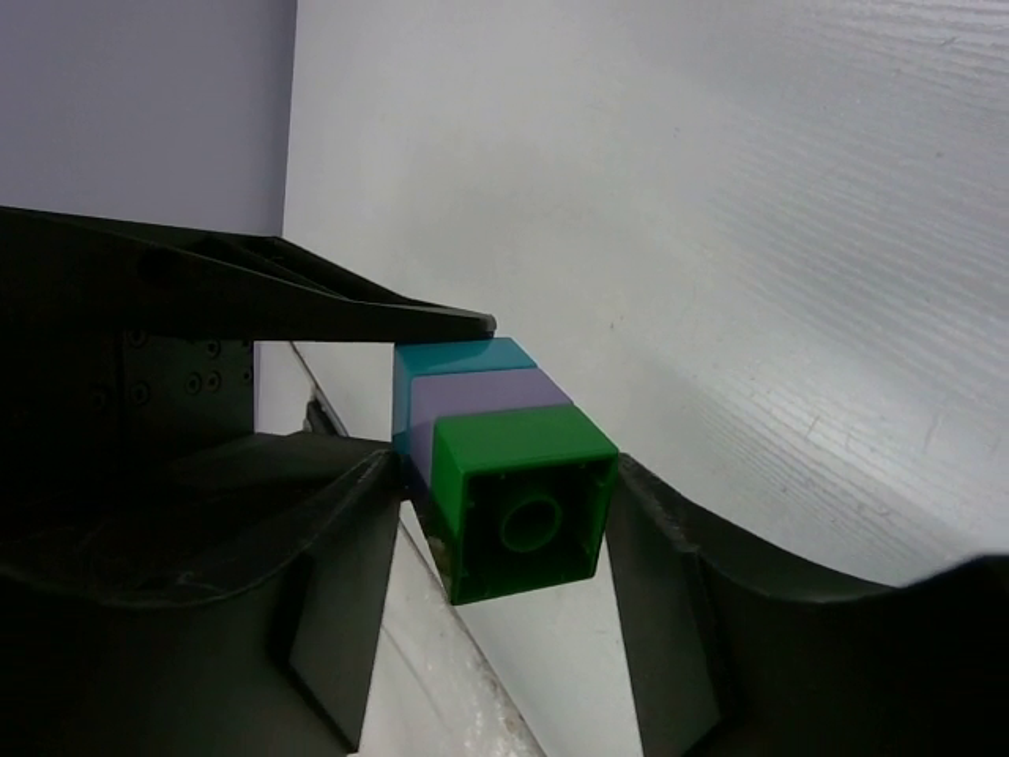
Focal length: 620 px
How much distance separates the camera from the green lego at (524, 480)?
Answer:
11.7 centimeters
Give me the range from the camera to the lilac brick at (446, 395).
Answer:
13.1 centimeters
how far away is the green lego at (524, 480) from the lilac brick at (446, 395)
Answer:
2.7 centimeters
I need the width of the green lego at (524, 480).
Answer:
3.4 centimeters
